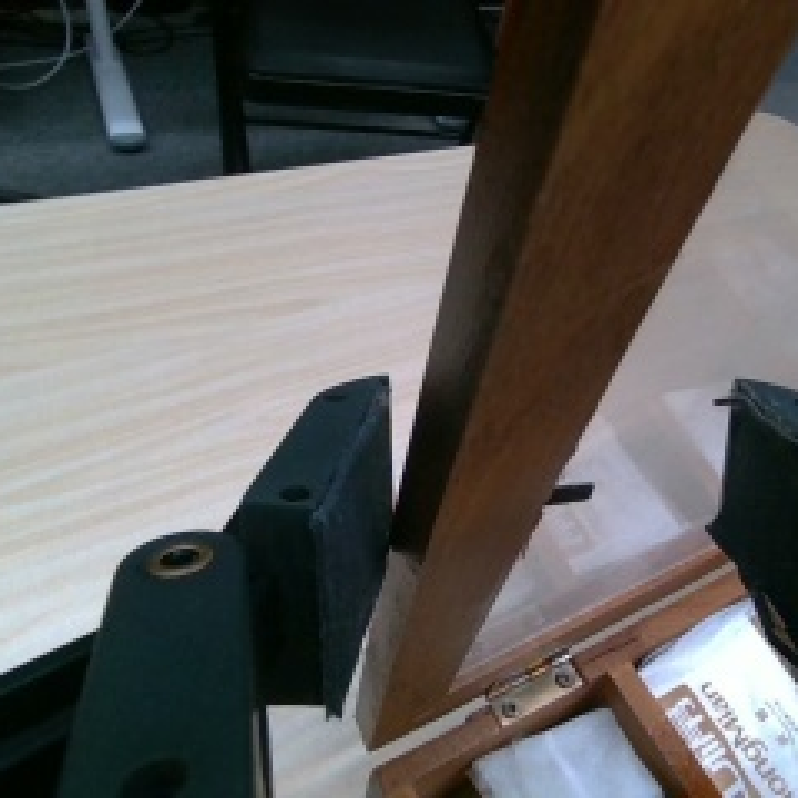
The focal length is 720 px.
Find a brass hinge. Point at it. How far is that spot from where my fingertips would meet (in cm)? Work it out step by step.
Where the fingertips would meet: at (563, 447), depth ≈ 11.4 cm
Brass hinge: at (546, 679), depth ≈ 18.0 cm
Ahead = object depth − fingertip depth = 18.0 − 11.4 = 6.6 cm
Right of the fingertips ≈ 0.2 cm
Down from the fingertips ≈ 6.3 cm
Total distance = √(ahead² + right² + down²) = √(6.6² + 0.2² + 6.3²) = 9.1 cm
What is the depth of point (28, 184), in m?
1.333
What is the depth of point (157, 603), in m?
0.061
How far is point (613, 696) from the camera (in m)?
0.182
